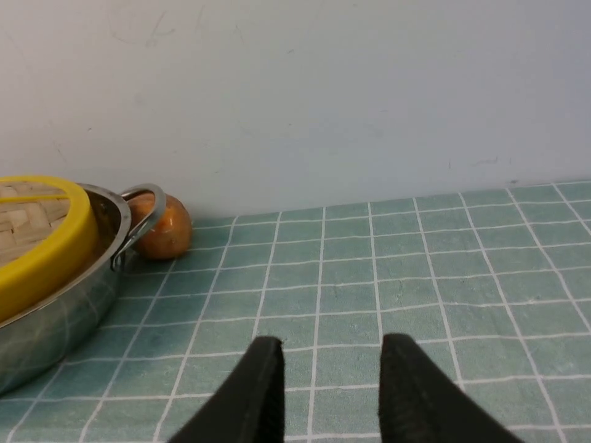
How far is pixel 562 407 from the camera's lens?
0.329 meters

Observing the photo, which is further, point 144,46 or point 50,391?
point 144,46

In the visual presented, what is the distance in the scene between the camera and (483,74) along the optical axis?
533 millimetres

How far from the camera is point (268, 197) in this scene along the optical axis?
23.87 inches

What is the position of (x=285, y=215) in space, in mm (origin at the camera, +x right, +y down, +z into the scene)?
(-10, -6, 596)

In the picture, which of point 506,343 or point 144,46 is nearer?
point 506,343

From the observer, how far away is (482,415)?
8.2 cm

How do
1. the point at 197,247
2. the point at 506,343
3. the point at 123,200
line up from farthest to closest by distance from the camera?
the point at 197,247, the point at 123,200, the point at 506,343

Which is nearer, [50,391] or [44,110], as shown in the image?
[50,391]

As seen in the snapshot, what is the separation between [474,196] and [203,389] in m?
0.351

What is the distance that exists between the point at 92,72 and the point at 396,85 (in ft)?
0.966

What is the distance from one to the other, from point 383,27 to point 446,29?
5.7 cm

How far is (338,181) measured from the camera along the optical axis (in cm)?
59.3

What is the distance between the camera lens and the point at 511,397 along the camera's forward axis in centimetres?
34.0

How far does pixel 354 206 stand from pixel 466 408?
0.513m

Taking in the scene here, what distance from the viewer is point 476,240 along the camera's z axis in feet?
1.655

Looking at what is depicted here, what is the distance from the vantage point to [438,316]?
41.6 centimetres

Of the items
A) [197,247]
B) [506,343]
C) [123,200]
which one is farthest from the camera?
[197,247]

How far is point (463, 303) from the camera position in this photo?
0.427 meters

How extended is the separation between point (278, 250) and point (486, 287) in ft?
0.631

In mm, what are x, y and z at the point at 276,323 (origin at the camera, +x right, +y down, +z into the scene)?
(-15, 80, 433)

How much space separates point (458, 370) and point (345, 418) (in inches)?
3.29

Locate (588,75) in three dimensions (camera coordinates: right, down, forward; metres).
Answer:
(0.280, -0.140, 0.531)
